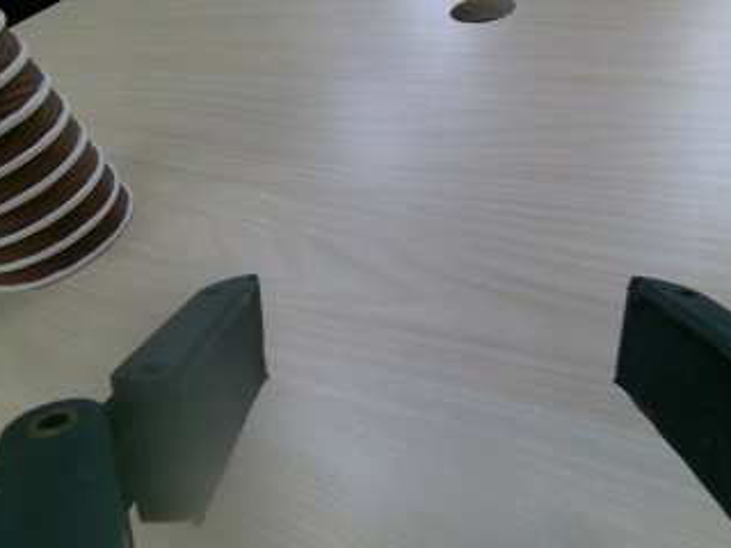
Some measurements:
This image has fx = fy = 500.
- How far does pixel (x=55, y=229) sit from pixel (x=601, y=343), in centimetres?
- Approx. 24.8 centimetres.
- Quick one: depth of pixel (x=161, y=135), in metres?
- Approx. 0.342 metres.
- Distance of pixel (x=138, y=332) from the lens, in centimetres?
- Approx. 22.4 centimetres.
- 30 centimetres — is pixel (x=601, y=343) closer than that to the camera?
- Yes.
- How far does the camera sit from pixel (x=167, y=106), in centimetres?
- Approx. 37.0 centimetres.
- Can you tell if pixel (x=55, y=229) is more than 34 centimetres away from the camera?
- No.
